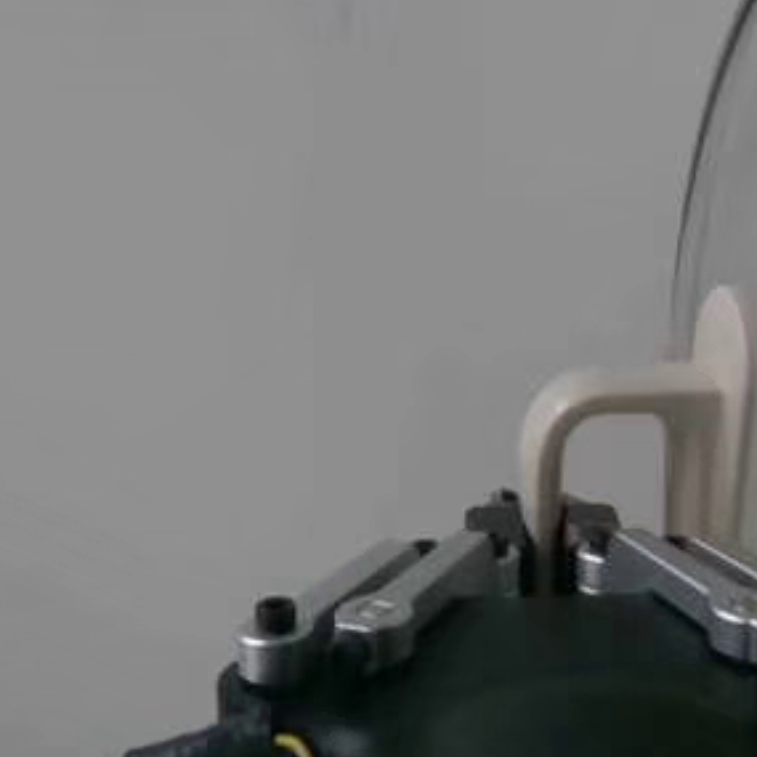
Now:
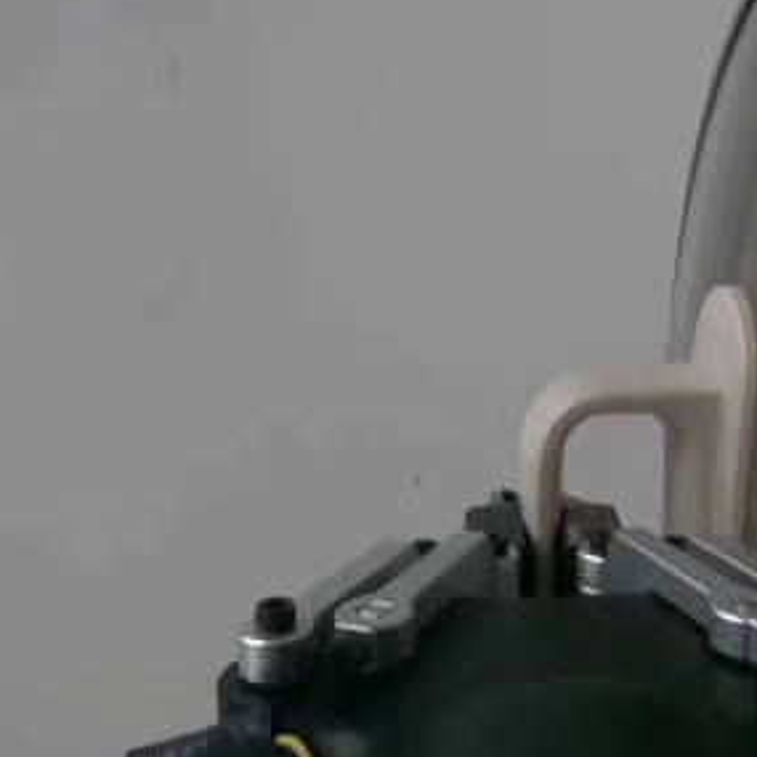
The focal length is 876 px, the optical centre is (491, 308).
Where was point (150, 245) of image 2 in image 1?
[326, 167]
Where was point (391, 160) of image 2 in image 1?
[547, 88]
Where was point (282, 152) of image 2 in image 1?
[447, 81]
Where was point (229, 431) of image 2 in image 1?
[394, 339]
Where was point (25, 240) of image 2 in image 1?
[217, 162]
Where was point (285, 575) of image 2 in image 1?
[443, 475]
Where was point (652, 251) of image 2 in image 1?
out of view
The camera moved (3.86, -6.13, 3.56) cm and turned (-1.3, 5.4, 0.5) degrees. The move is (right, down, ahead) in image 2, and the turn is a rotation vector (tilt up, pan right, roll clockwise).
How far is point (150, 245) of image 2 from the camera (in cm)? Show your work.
Same point in image 1: (326, 167)
Lens distortion: small
Corrected for the turn = (326, 167) rotated by (1.3, -5.4, -0.5) degrees = (236, 145)
Shift in y = 145 - 245 = -100 px
Pixels from centre = 145 - 308 = -163 px
Depth = (focal length * move down - pixels from centre * move ahead) / shift = (876 * (-6.13) - (-163) * 3.56) / (-100) = (-5369.88 - (-580.28)) / (-100) = -4789.6 / (-100) = 47.9 cm
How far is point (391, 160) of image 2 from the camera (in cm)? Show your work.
Same point in image 1: (547, 88)
Lens distortion: small
Corrected for the turn = (547, 88) rotated by (1.3, -5.4, -0.5) degrees = (462, 67)
Shift in y = 67 - 160 = -93 px
Pixels from centre = 67 - 308 = -241 px
Depth = (focal length * move down - pixels from centre * move ahead) / shift = (876 * (-6.13) - (-241) * 3.56) / (-93) = (-5369.88 - (-857.96)) / (-93) = -4511.92 / (-93) = 48.5 cm
